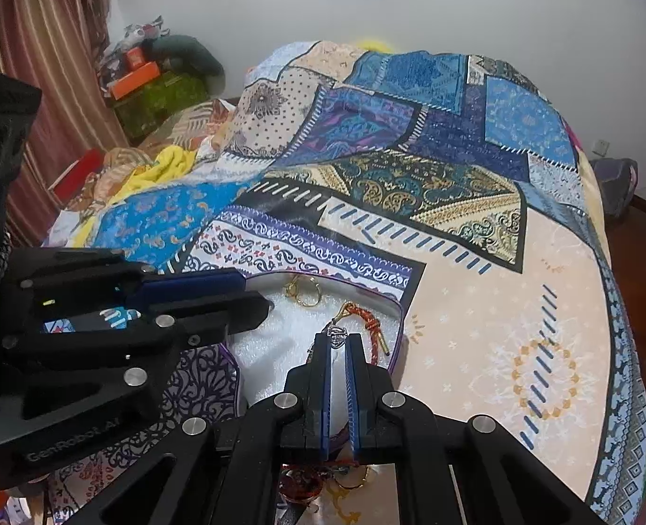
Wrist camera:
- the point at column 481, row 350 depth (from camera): 6.0 in
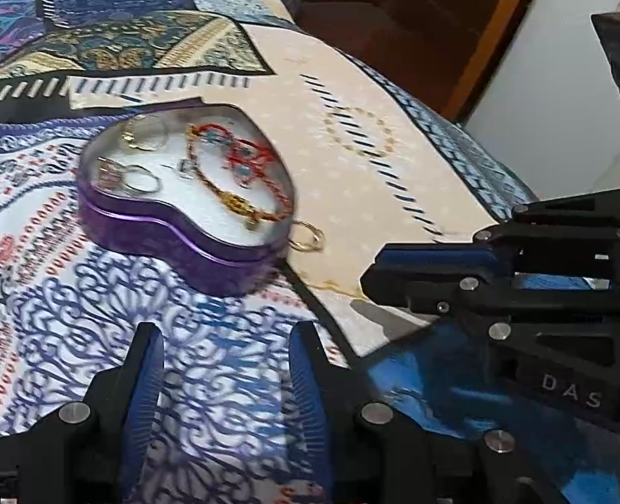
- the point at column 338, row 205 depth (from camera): 9.5 in
